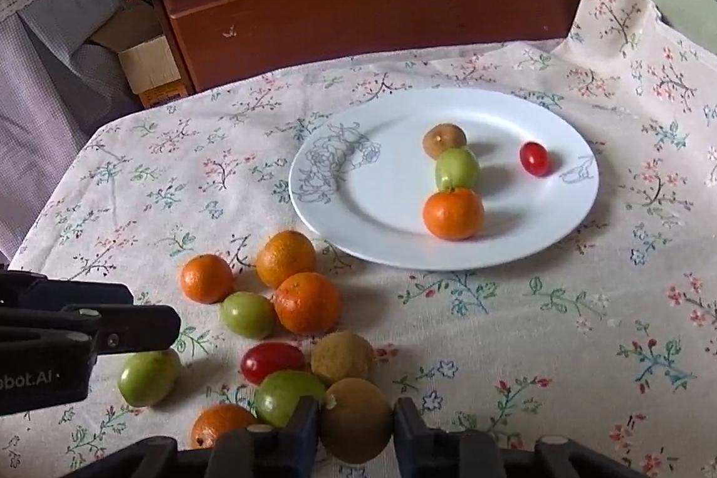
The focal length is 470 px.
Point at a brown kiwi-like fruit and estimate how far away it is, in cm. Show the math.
Location: (355, 421)
Opposite edges: (355, 378), (355, 464)
Size in pixels = 464 − 378 = 86 px
Actual size ≈ 2.7 cm
Distance from the camera = focal length × actual size / size in pixels = 470 × 2.7 / 86 = 14.8 cm
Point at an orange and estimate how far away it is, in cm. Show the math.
Location: (306, 302)
Opposite edges: (273, 303), (340, 303)
Size in pixels = 340 − 273 = 67 px
Actual size ≈ 3.3 cm
Distance from the camera = focal length × actual size / size in pixels = 470 × 3.3 / 67 = 23.1 cm
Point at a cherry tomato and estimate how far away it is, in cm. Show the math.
Location: (271, 356)
Opposite edges: (240, 370), (299, 350)
Size in pixels = √((299 − 240)² + (370 − 350)²) = 62 px
Actual size ≈ 3.0 cm
Distance from the camera = focal length × actual size / size in pixels = 470 × 3.0 / 62 = 22.7 cm
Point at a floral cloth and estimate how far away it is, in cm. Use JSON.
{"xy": [685, 336], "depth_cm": 19.4}
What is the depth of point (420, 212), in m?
0.279
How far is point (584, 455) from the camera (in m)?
0.079
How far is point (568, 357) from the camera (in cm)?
20.3
